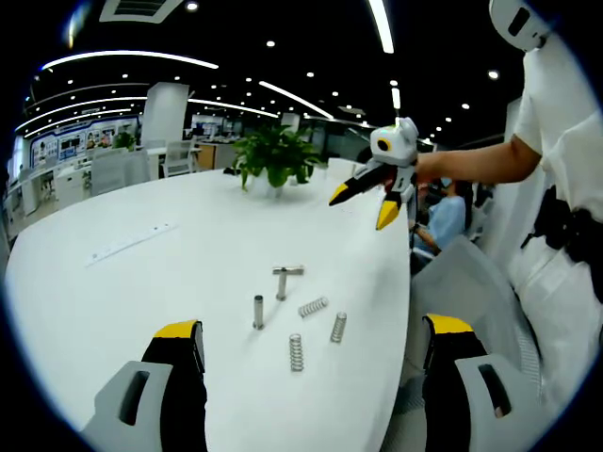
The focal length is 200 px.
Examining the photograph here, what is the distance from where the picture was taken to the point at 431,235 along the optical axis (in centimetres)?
107.0

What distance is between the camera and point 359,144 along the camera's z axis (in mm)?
5342

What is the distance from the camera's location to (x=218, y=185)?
867 mm

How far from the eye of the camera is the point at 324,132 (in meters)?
5.557

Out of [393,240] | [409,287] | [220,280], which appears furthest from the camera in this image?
[393,240]

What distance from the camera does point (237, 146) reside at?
77.1 centimetres

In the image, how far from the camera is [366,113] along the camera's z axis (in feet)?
17.231

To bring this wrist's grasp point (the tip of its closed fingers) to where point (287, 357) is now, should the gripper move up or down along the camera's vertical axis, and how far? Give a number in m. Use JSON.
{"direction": "down", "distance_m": 0.107}

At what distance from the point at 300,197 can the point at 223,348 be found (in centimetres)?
73.9

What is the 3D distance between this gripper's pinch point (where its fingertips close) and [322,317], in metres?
0.195

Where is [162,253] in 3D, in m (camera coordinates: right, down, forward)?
(-0.315, 0.054, 0.342)

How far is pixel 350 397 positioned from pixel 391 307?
0.658 feet

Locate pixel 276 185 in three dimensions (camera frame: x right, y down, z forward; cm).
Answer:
(-12.2, -15.9, 72.5)

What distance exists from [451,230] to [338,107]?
5661 mm

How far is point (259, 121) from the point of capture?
5.650 meters

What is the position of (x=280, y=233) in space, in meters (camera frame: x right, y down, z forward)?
(-0.078, 0.012, 0.532)

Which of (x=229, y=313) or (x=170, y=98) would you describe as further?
(x=170, y=98)

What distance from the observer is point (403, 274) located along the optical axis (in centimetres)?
44.1

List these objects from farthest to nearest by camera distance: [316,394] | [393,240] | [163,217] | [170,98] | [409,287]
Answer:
[170,98] → [393,240] → [163,217] → [409,287] → [316,394]

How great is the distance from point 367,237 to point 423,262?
2.167 ft

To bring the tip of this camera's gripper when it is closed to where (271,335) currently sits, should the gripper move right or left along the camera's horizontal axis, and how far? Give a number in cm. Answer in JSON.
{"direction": "left", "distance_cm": 5.6}

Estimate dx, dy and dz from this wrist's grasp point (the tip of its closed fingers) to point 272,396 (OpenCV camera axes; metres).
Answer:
(-0.045, 0.130, 0.046)

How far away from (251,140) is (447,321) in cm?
82.9

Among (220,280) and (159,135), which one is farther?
(159,135)

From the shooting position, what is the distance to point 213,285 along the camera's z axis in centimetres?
30.7

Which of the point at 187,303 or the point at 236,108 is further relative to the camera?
the point at 236,108

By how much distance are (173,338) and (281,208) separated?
649 millimetres
